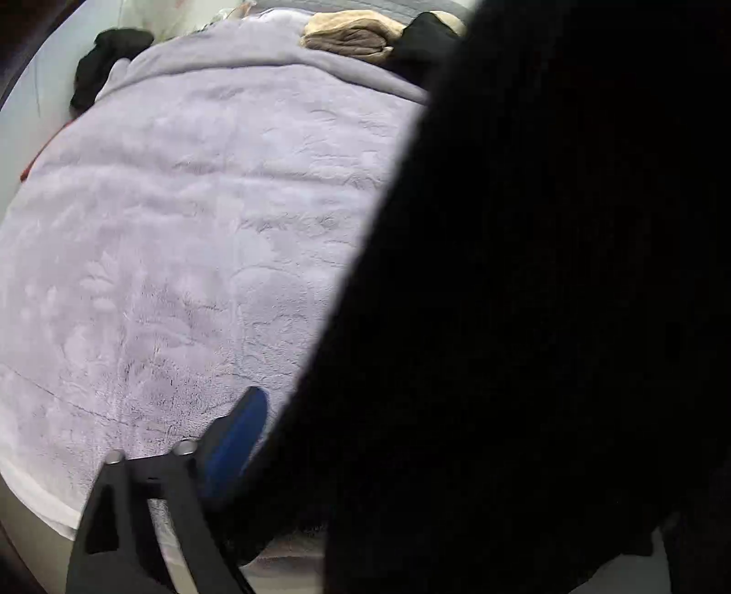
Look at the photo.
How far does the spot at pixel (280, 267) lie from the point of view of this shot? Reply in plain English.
It's 17 cm away.

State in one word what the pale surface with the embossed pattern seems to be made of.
Fabric

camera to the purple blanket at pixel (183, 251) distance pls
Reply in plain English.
Somewhere near 15 cm.

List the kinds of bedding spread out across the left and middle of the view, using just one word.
Blanket

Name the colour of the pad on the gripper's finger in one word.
Blue

